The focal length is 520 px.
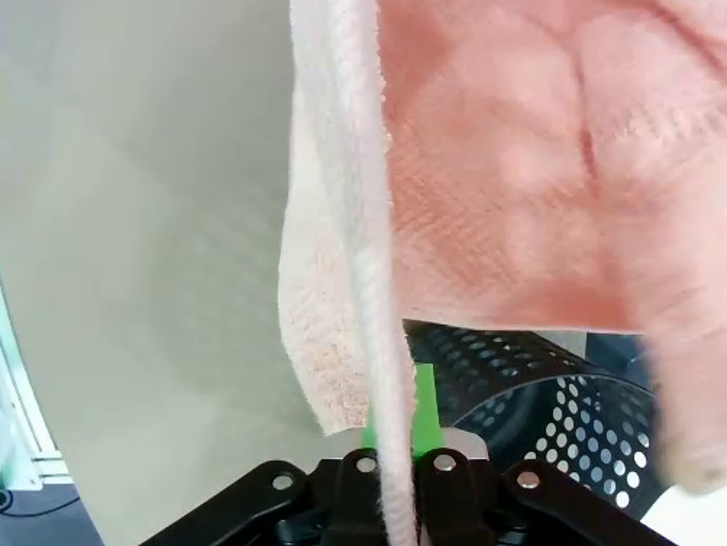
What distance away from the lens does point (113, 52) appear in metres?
0.392

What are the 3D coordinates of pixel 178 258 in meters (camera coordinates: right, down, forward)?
(-0.167, -0.013, 0.454)

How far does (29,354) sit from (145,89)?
0.286m

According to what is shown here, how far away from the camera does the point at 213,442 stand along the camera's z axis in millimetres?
514

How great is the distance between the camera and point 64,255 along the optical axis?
1.422ft

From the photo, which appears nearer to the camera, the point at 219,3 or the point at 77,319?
the point at 219,3

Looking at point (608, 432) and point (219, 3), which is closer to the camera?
point (219, 3)

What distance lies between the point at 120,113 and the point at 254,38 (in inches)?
5.23

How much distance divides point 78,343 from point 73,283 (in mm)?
62

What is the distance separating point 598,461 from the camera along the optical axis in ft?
1.475

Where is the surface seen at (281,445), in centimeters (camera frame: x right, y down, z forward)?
(-8.7, 18.1, 52.8)

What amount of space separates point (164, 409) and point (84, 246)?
17.9cm

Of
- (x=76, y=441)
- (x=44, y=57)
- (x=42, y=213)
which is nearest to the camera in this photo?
(x=44, y=57)

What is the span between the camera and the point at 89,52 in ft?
1.269

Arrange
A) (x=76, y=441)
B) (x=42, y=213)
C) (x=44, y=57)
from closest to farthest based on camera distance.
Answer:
(x=44, y=57)
(x=42, y=213)
(x=76, y=441)

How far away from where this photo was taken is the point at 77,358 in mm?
463

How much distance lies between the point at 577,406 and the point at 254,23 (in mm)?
472

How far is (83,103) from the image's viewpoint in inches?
15.71

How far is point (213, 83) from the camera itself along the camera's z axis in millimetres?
416

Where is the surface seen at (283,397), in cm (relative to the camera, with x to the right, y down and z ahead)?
(-8.1, 12.4, 51.1)

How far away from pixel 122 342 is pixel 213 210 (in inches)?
6.24

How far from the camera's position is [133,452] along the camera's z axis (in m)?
0.502
